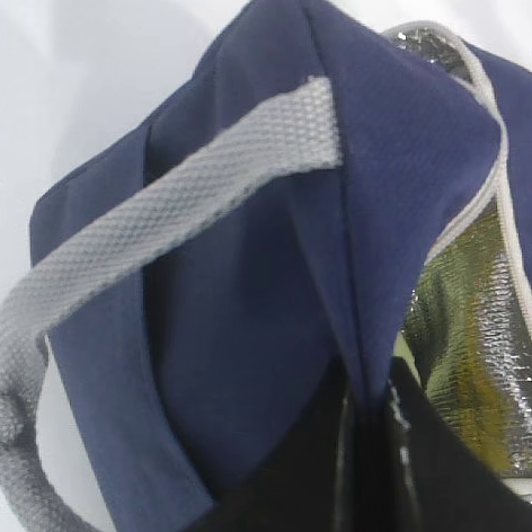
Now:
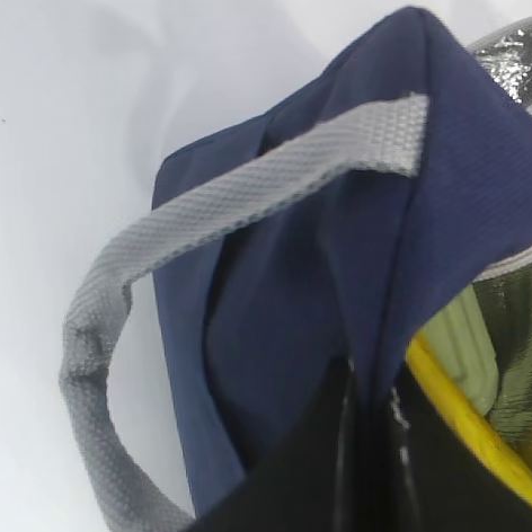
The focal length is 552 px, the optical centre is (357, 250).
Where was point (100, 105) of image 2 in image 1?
out of view
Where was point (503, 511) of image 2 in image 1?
on the gripper
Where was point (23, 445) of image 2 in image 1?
out of view
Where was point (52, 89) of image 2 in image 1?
out of view
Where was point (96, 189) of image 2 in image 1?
out of view
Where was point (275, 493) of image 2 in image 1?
on the gripper
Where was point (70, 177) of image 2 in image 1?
out of view
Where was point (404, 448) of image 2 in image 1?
on the gripper
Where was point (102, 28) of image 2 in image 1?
out of view
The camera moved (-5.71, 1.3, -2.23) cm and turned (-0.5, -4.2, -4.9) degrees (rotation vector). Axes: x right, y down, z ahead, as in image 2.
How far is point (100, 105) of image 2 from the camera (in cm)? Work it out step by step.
In image 1: out of view, so can't triangulate
Estimated depth ≈ 31.0 cm
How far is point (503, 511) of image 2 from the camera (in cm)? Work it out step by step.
In image 1: it moves with the camera, so can't triangulate
Estimated depth ≈ 6.6 cm
